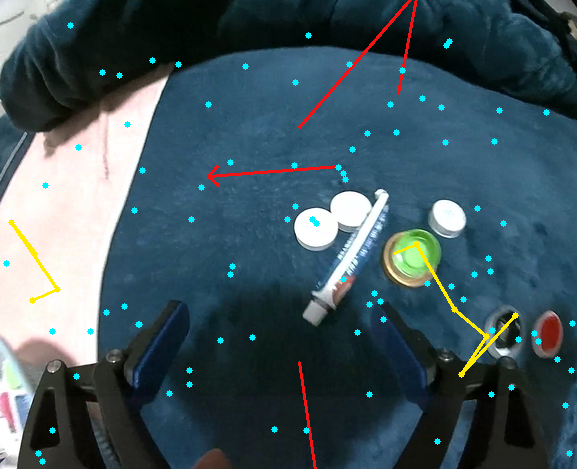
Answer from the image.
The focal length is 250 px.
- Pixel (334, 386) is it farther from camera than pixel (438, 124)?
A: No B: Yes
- A: No
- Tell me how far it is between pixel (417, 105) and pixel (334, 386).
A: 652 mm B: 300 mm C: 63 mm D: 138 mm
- B: 300 mm
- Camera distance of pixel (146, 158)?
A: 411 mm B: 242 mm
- B: 242 mm
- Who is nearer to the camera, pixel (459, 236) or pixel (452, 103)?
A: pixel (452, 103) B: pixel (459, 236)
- B: pixel (459, 236)
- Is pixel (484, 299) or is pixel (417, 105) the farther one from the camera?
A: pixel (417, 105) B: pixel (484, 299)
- A: pixel (417, 105)
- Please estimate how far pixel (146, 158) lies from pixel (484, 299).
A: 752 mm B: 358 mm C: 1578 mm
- B: 358 mm
